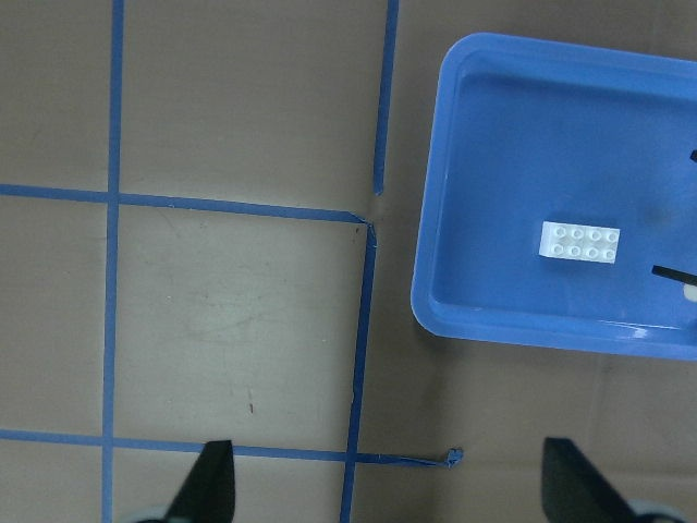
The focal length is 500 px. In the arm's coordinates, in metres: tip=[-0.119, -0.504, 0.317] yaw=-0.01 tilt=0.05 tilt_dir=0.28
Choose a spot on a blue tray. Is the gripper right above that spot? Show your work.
Blue tray: at (552, 131)
Going straight down, the gripper lands at: (352, 289)
Error right in the picture: about 0.190 m
Error up in the picture: about 0.145 m
Picture right, in the arm's axes = (cos(yaw), sin(yaw)) = (cos(-0.01), sin(-0.01)) = (1.000, -0.010)
Picture up, in the arm's axes = (-sin(yaw), cos(yaw)) = (0.010, 1.000)
Move = error right * picture right + error up * picture up = 0.190 * (1.000, -0.010) + 0.145 * (0.010, 1.000) = (0.191, 0.143) m
New position = tip + move = (-0.119, -0.504) + (0.191, 0.143) = (0.072, -0.361) m
Length of the move = sqrt(0.191^2 + 0.143^2) = 0.239 m
Lined up (within 0.02 m)? 0.239 >= 0.02, so no
